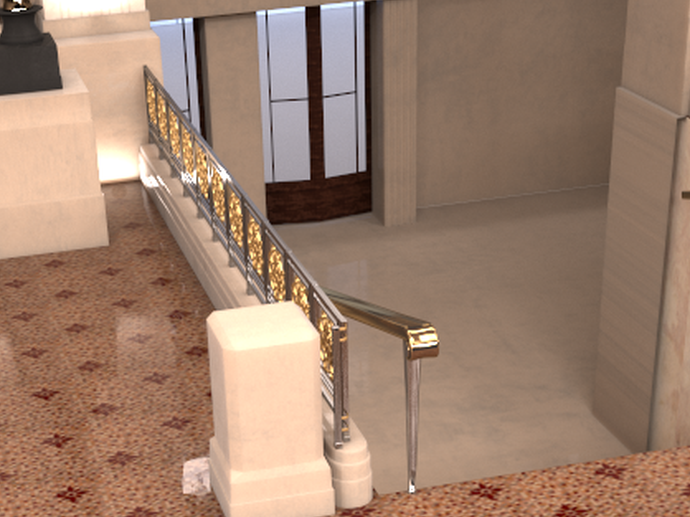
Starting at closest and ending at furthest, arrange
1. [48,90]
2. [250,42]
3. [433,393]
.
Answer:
[48,90]
[433,393]
[250,42]

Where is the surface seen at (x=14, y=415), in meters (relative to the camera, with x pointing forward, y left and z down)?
(6.94, 1.60, 0.75)

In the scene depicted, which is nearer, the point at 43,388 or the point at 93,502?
the point at 93,502

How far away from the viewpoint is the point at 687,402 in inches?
468

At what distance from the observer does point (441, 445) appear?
42.7ft

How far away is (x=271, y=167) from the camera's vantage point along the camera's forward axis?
60.7ft

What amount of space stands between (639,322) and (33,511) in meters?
7.43

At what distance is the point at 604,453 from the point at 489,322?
3.11 m

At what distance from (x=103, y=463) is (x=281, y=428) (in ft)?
3.56

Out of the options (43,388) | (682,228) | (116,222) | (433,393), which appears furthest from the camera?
(433,393)

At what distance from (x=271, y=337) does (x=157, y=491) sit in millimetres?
1002

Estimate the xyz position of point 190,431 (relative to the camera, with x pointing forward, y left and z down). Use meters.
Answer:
(6.73, 0.72, 0.80)

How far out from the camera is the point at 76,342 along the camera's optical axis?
25.5 ft

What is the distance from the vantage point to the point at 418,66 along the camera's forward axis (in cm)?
1871

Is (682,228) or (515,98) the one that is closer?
(682,228)

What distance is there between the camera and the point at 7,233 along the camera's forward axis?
9.00m

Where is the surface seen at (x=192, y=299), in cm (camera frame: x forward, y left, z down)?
(831, 87, 23)

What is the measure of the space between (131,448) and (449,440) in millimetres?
6827

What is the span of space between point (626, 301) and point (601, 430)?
1301 millimetres

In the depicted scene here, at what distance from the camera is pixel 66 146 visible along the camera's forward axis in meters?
8.96

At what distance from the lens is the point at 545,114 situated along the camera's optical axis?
19424mm

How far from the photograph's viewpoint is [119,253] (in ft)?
29.8
